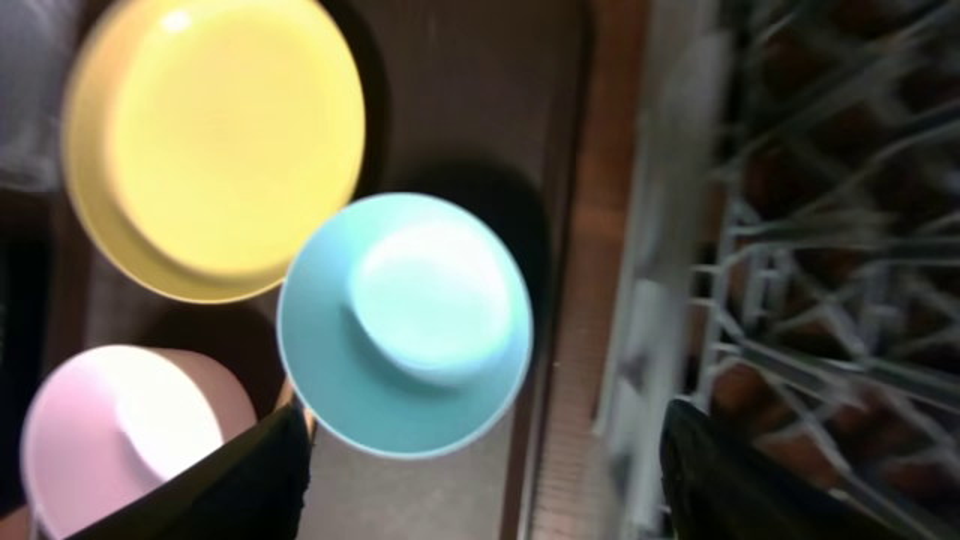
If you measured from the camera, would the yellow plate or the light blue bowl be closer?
the light blue bowl
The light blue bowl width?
11.7 centimeters
